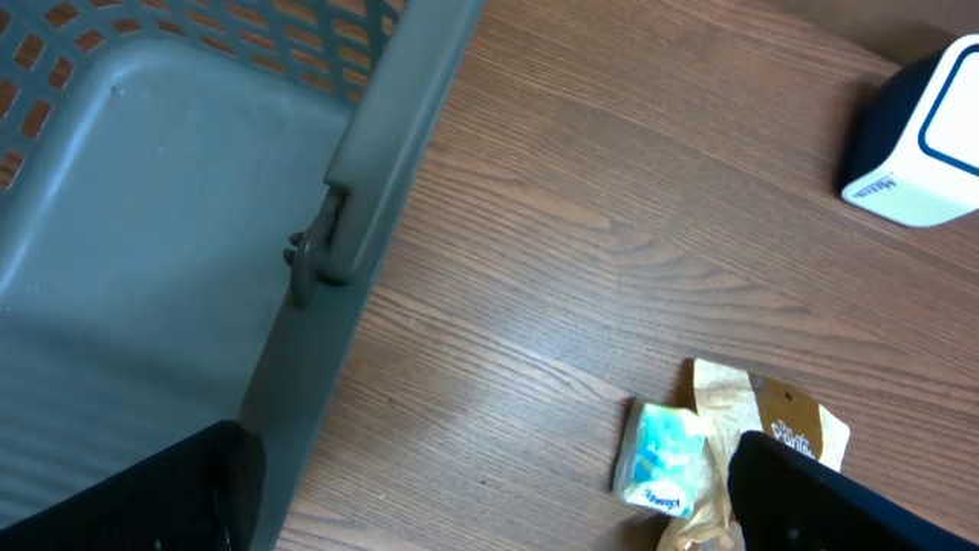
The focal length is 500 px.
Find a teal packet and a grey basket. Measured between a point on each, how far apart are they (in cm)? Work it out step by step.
Teal packet: pixel (661, 466), depth ≈ 35.0 cm
Grey basket: pixel (188, 106), depth ≈ 34.8 cm
Difference in the image plane ≈ 42.0 cm
Depth difference = 35.0 - 34.8 = 0.2 cm
Distance = √(difference in the image plane² + depth difference²) = √(42.0² + 0.2²) = 42.0 cm
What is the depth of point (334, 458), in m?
0.357
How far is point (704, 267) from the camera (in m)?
0.409
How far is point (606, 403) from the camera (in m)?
0.384
